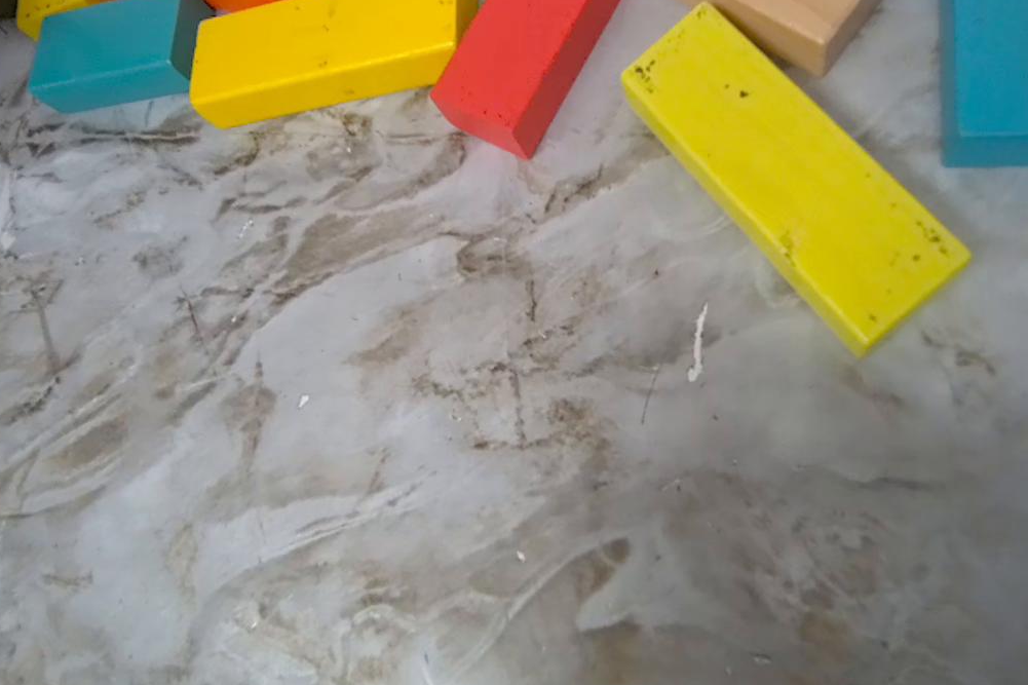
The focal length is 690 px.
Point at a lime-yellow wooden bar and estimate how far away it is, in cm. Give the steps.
Position in the image: (792, 174)
Edge pixels: (665, 35), (916, 307)
Span in the image = sqrt((916 - 665)^2 + (307 - 35)^2) = 370 px
Actual span ≈ 8.8 cm
Distance = focal length * actual span / span in the image = 690 * 8.8 / 370 = 16.4 cm
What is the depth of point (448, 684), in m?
0.17
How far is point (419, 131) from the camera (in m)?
0.21
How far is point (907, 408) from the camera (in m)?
0.15
